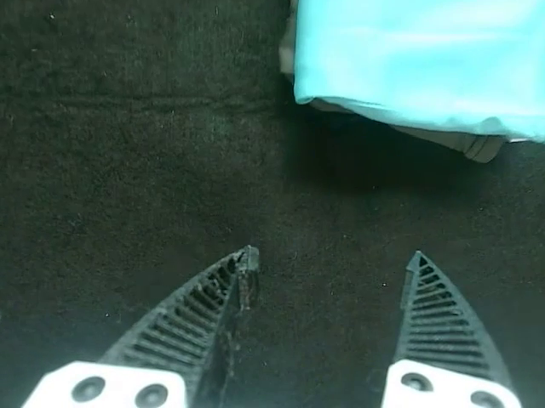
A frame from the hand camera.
Measured from the camera, the spot at (48, 175) is 236 mm away.
Measured from the camera, the spot at (335, 111) is 251 mm away.
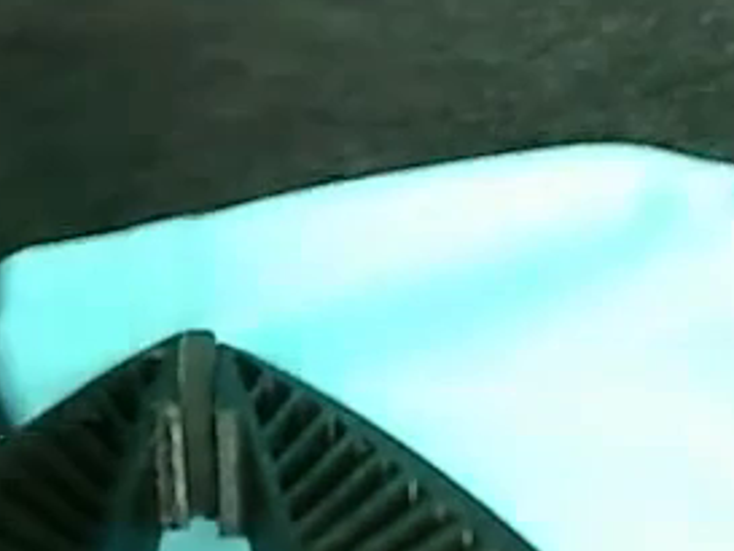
Measured from the camera, the spot at (434, 415) is 148 mm away.
Measured from the camera, the spot at (428, 517) is 106 mm away.
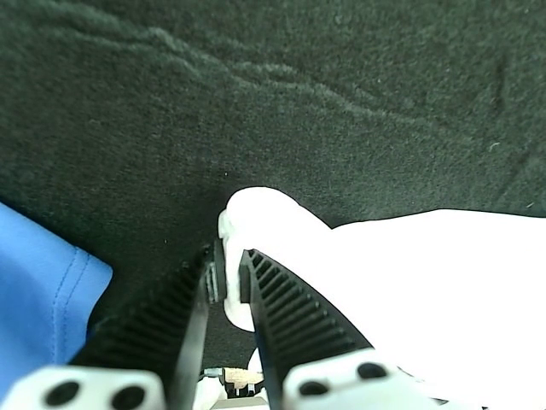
Measured from the camera, the spot at (171, 50) is 132 mm away.
Measured from the camera, the spot at (19, 168) is 158 mm away.
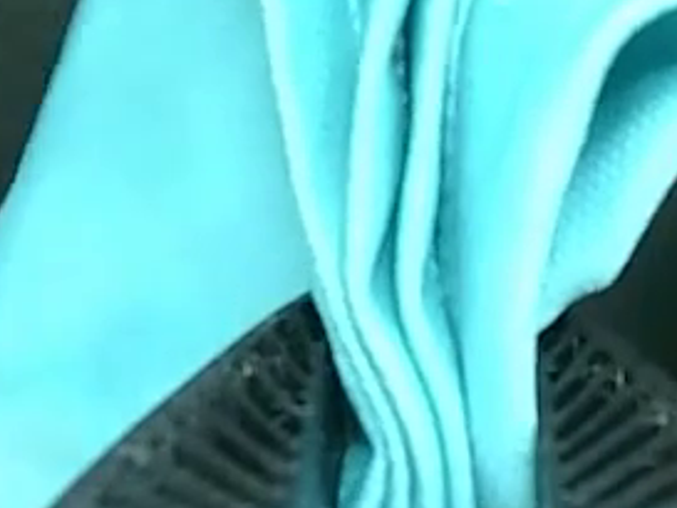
Measured from the camera, the spot at (321, 375) is 116 mm away.
Measured from the camera, the spot at (298, 377) is 116 mm away.
